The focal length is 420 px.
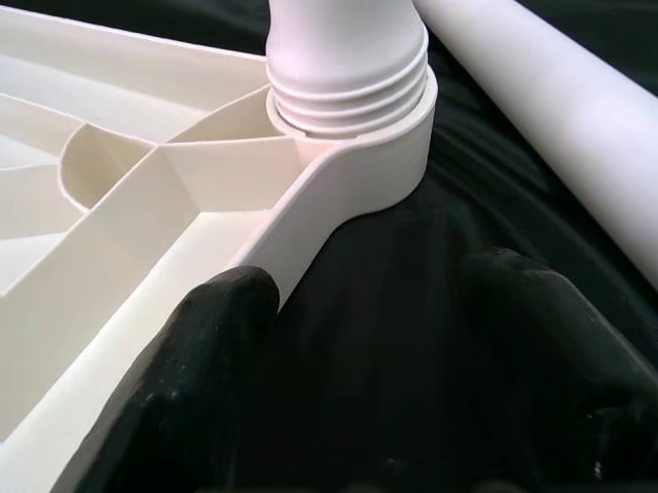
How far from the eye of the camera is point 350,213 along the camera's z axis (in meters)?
0.153

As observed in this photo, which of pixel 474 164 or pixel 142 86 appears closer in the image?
pixel 474 164

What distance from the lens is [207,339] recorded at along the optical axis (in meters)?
0.065

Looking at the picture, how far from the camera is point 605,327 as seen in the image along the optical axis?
0.063 meters

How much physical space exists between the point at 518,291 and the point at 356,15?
0.278 ft

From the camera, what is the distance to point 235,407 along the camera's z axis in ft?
0.226

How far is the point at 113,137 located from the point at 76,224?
42 millimetres

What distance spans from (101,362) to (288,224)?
8.5 centimetres

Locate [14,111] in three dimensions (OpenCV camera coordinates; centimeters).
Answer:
(-15.6, -6.5, 20.5)

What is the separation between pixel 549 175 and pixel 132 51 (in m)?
0.214

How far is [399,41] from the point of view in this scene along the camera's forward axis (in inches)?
4.75

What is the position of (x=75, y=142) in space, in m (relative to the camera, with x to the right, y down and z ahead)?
(-0.105, -0.041, 0.170)

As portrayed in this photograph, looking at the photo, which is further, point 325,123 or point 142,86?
point 142,86

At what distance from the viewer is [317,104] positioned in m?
0.127

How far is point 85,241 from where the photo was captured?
5.69 inches

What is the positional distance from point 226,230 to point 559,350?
0.426 ft

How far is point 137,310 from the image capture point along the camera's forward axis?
15.0 centimetres

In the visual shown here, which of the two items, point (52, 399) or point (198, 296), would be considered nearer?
point (198, 296)

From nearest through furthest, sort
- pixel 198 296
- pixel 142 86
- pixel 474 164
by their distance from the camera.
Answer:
1. pixel 198 296
2. pixel 474 164
3. pixel 142 86

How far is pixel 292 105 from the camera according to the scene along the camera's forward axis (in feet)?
0.437

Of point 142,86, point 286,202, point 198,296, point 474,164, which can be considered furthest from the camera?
point 142,86

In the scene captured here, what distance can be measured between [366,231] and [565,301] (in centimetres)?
9.4

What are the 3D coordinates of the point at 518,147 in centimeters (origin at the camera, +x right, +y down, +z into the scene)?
(7.7, -3.9, 16.9)
